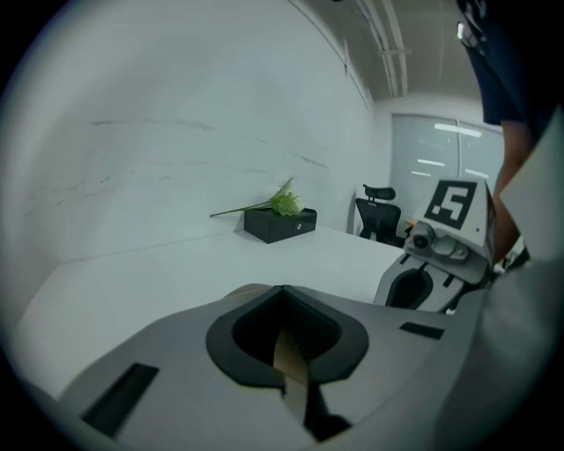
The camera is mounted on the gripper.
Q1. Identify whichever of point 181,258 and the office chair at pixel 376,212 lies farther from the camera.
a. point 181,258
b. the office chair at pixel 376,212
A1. b

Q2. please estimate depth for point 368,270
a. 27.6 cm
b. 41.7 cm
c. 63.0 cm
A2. a

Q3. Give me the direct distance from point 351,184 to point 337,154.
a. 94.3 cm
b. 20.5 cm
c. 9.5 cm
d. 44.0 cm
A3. d

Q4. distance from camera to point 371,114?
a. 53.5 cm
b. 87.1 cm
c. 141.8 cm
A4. c

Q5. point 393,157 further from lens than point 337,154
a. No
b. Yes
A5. b

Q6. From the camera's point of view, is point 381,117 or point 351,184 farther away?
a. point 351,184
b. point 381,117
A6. b

